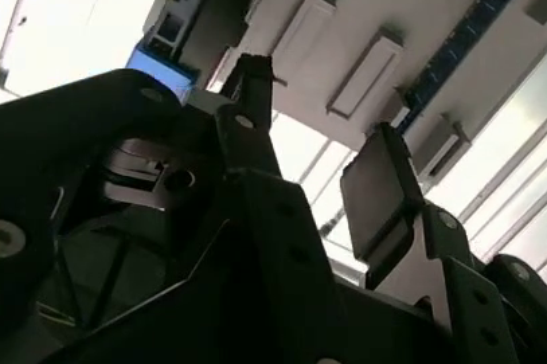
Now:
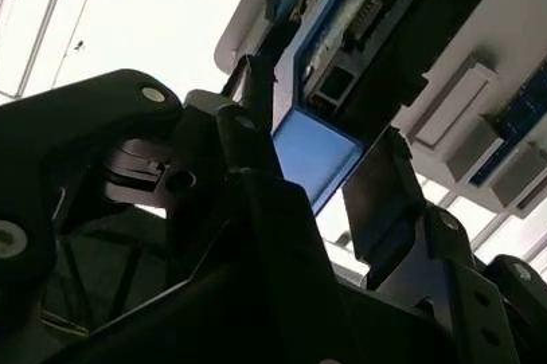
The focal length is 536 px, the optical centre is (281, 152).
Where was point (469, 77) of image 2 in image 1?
[377, 50]
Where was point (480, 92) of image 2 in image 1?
[388, 64]
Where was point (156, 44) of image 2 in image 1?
[91, 20]
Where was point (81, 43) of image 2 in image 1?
[24, 19]
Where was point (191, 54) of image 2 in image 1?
[124, 29]
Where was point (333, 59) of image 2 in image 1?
[167, 5]
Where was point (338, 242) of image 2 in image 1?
hidden
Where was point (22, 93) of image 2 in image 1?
out of view
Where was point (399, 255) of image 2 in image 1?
on the gripper
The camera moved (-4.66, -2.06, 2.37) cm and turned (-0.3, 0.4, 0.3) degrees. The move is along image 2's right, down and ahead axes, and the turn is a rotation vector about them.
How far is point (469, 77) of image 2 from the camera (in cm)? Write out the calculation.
In image 1: (377, 50)
Lens distortion: small
Corrected for the turn = (377, 50) rotated by (0.3, -0.4, -0.3) degrees = (373, 47)
Disparity in x = 373 - 469 = -96 px
Pixels from centre = 373 - 281 = 92 px
Depth = (focal length · move right - pixels from centre · move ahead) / disparity = (536 · (-4.66) - 92 · 2.37) / (-96) = (-2497.76 - 218.04) / (-96) = -2715.8 / (-96) = 28.3 cm
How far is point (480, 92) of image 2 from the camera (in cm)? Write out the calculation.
In image 1: (388, 64)
Lens distortion: small
Corrected for the turn = (388, 64) rotated by (0.3, -0.4, -0.3) degrees = (384, 61)
Disparity in x = 384 - 480 = -96 px
Pixels from centre = 384 - 281 = 103 px
Depth = (focal length · move right - pixels from centre · move ahead) / disparity = (536 · (-4.66) - 103 · 2.37) / (-96) = (-2497.76 - 244.11) / (-96) = -2741.87 / (-96) = 28.6 cm
